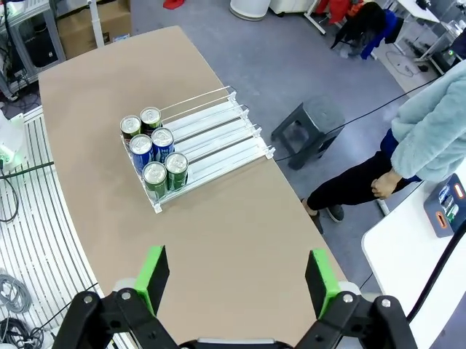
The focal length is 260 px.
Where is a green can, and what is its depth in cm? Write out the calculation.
Pixel: (154, 172)
Edge pixels: (145, 181), (166, 180)
Size in pixels = sqrt((166 - 145)^2 + (181 - 180)^2) = 21 px
Physical size ≈ 4.6 cm
Distance = focal length * physical size / size in pixels = 260 * 4.6 / 21 = 57.0 cm
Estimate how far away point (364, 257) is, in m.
1.696
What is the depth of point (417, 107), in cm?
70.4
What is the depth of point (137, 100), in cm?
76.2
